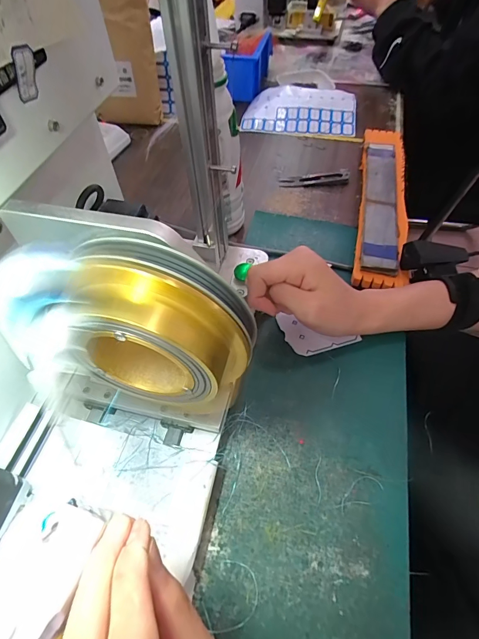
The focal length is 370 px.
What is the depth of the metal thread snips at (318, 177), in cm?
55.7
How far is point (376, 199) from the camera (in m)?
0.50
